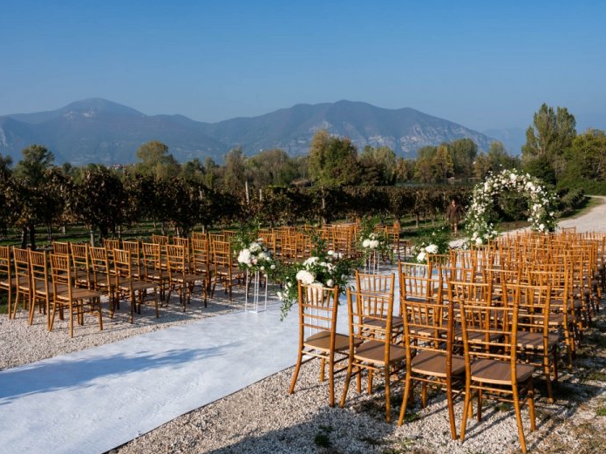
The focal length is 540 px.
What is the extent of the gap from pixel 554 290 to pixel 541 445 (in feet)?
10.2

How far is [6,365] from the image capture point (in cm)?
613

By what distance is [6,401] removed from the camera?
16.5 feet

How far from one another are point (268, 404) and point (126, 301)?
5403 millimetres

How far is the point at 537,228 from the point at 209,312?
9.49 meters

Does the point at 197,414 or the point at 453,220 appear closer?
the point at 197,414

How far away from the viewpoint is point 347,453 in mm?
3921

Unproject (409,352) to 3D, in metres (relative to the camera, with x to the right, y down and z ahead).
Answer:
(0.84, 0.99, 4.27)

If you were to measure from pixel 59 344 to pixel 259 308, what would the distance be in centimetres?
303

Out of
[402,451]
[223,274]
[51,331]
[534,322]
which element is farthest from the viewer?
[223,274]

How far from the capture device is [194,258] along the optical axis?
965 centimetres

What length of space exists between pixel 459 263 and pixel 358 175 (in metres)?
51.6

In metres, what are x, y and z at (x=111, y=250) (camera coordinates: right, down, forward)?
(-3.19, 0.39, 9.07)

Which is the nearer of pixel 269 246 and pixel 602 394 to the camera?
pixel 602 394

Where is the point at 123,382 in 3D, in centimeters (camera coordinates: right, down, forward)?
(-178, 154, 544)

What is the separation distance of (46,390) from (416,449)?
3533mm

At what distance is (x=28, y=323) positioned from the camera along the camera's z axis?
26.1ft

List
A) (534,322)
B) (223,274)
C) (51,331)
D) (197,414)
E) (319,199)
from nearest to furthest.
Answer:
(197,414) → (534,322) → (51,331) → (223,274) → (319,199)

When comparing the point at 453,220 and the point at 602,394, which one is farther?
the point at 453,220

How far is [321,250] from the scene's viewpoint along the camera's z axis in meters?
6.67

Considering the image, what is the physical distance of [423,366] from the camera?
14.4ft

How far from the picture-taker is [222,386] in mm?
5298

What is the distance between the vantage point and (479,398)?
14.2 ft
